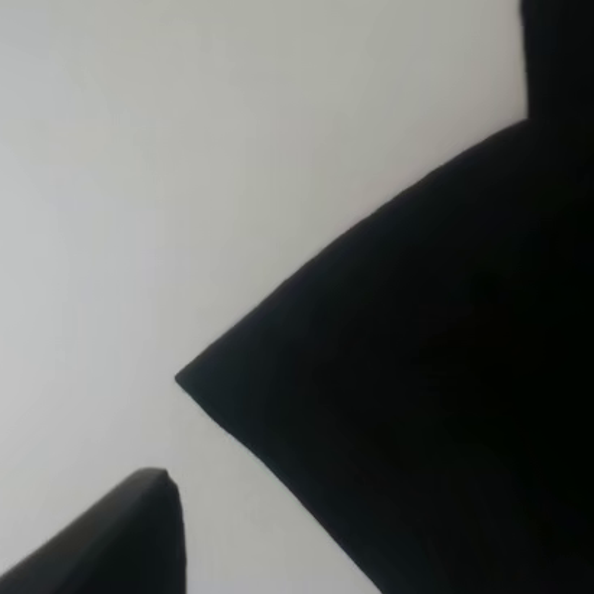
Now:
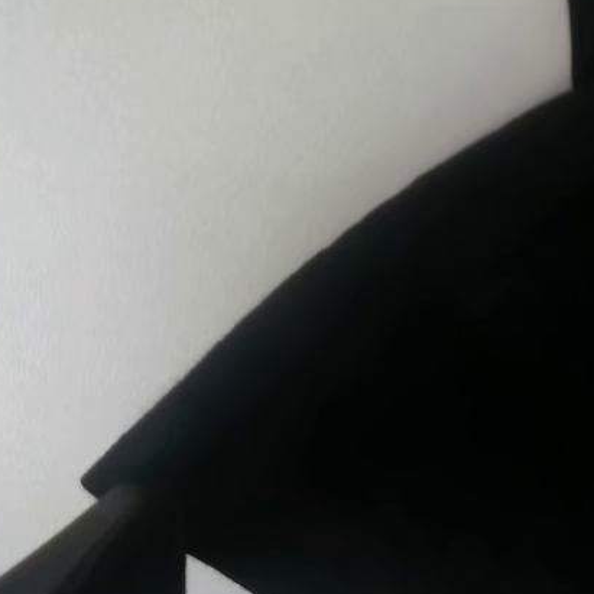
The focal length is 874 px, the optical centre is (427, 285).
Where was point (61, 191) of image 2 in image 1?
[169, 206]
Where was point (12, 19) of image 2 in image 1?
[152, 92]
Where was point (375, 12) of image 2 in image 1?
[386, 100]
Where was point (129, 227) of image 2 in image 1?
[211, 233]
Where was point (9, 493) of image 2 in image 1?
[99, 427]
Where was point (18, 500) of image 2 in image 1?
[105, 433]
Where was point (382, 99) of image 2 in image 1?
[387, 155]
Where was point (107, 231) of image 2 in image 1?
[196, 236]
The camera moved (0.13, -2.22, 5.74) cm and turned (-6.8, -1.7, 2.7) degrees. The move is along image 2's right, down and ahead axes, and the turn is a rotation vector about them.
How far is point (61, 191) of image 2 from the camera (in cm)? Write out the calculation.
In image 1: (169, 206)
Lens distortion: small
Corrected for the turn = (169, 206) rotated by (6.8, 1.7, -2.7) degrees = (187, 113)
Disparity in x = 187 - 61 = 126 px
Pixels from centre = 187 - 427 = -240 px
Depth = (focal length * move right - pixels from centre * move ahead) / disparity = (874 * 0.13 - (-240) * 5.74) / 126 = (113.62 - (-1377.6)) / 126 = 1491.22 / 126 = 11.8 cm
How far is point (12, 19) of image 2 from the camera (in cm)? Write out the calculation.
In image 1: (152, 92)
Lens distortion: small
Corrected for the turn = (152, 92) rotated by (6.8, 1.7, -2.7) degrees = (160, -5)
Disparity in x = 160 - 12 = 148 px
Pixels from centre = 160 - 427 = -267 px
Depth = (focal length * move right - pixels from centre * move ahead) / disparity = (874 * 0.13 - (-267) * 5.74) / 148 = (113.62 - (-1532.58)) / 148 = 1646.2 / 148 = 11.1 cm
